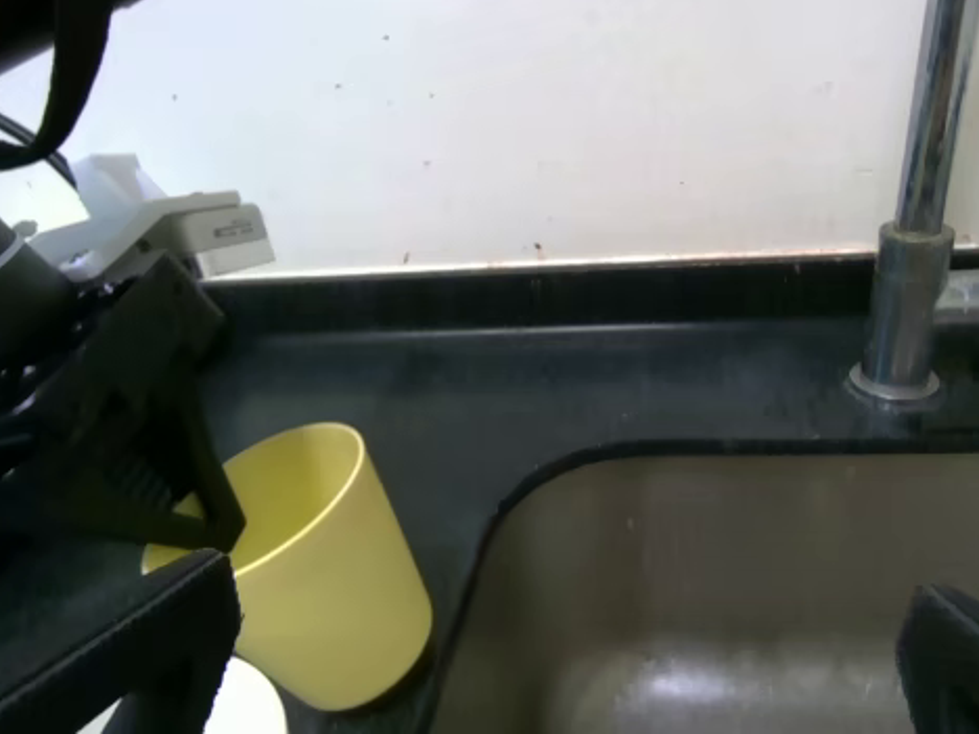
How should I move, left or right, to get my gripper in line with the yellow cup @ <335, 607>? Left.
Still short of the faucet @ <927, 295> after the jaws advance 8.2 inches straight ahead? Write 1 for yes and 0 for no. 1
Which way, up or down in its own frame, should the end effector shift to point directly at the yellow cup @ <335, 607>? Down.
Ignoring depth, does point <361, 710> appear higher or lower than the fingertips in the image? Lower.
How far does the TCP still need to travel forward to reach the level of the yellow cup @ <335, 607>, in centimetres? Around 8.3 centimetres.
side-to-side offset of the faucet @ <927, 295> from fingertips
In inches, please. Right 7.4 inches.
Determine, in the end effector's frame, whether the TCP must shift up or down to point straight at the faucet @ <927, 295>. Down.
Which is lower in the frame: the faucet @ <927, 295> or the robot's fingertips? The robot's fingertips.
